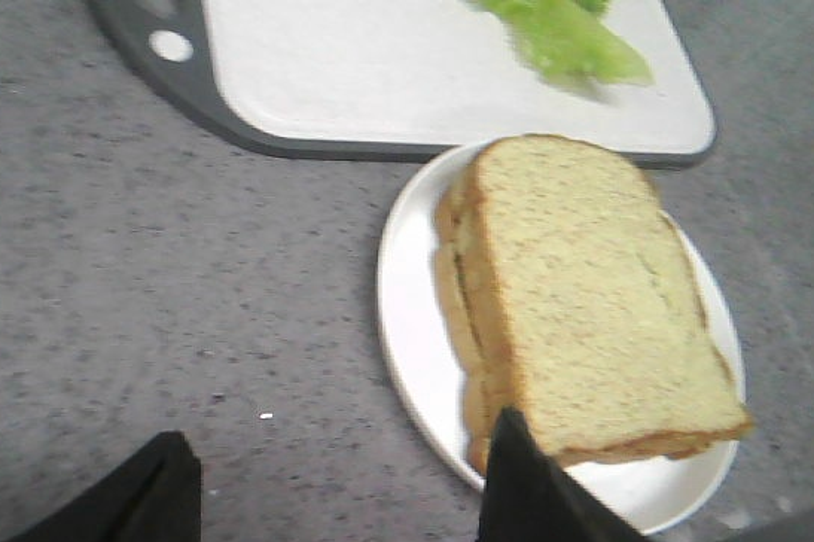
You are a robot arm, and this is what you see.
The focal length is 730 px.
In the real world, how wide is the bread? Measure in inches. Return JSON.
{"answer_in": 4.3}
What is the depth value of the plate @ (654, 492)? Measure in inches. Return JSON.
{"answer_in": 11.9}
